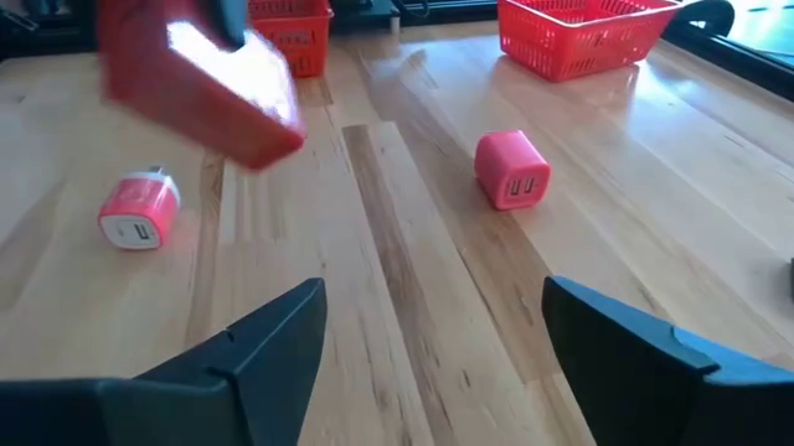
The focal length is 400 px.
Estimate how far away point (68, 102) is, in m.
0.348
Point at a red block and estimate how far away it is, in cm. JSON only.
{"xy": [214, 91], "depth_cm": 11.2}
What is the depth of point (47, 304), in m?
0.199
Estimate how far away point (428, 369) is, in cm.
17.7
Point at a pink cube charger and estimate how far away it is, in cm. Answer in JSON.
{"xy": [511, 167], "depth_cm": 23.3}
